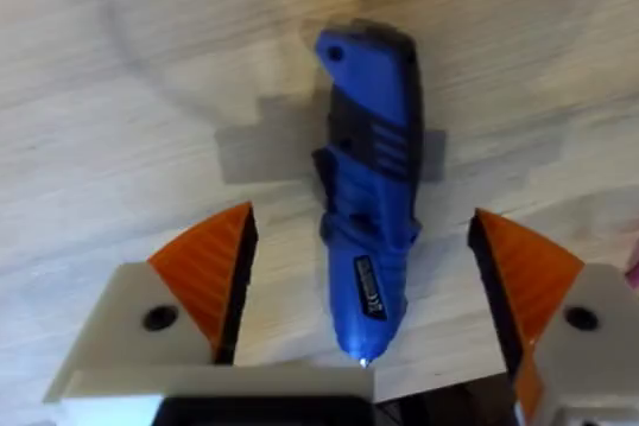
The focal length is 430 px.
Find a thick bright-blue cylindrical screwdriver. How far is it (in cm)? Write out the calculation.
Pixel: (368, 213)
Edge pixels: (325, 191), (416, 193)
Span in pixels = √((416 - 325)² + (193 - 191)²) = 91 px
Real span ≈ 4.7 cm
Depth = focal length × real span / span in pixels = 430 × 4.7 / 91 = 22.2 cm
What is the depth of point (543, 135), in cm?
25.2
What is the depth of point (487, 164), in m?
0.26
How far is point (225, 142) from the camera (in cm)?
23.2
